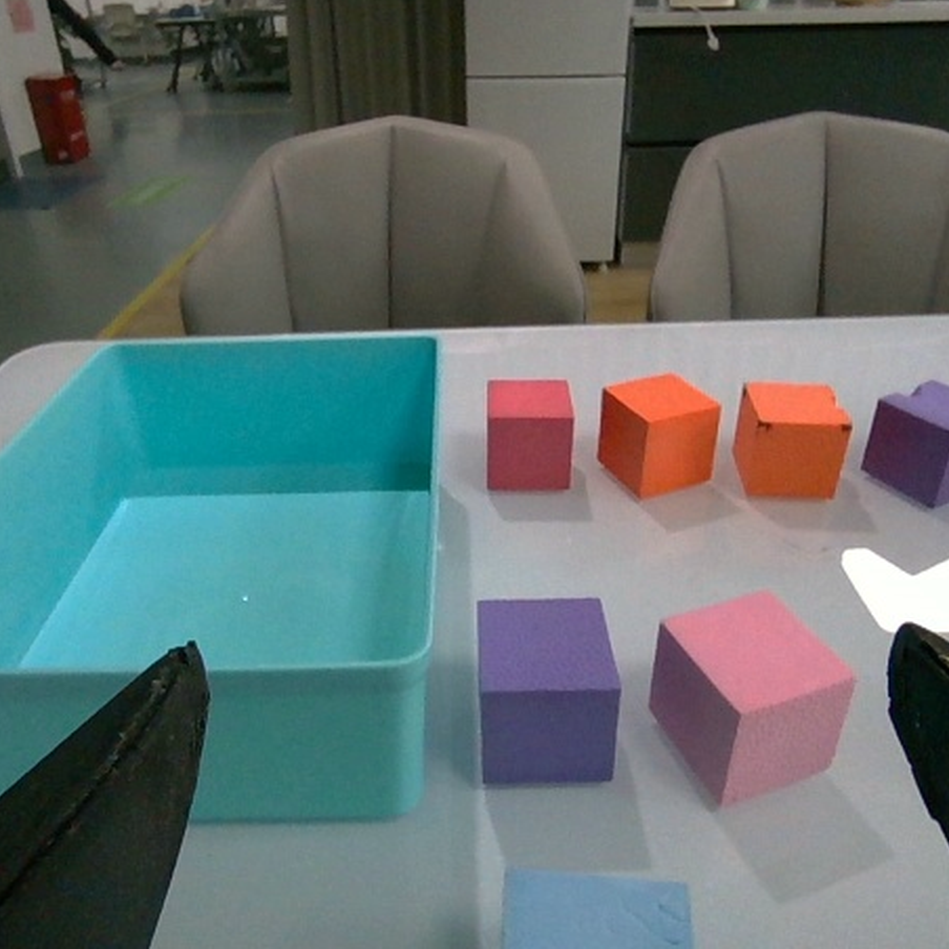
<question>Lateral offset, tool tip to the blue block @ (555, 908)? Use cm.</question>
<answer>Right 2.6 centimetres.</answer>
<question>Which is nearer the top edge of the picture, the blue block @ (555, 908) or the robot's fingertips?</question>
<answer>The robot's fingertips.</answer>
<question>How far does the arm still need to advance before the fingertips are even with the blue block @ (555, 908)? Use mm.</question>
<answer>Roughly 82 millimetres.</answer>
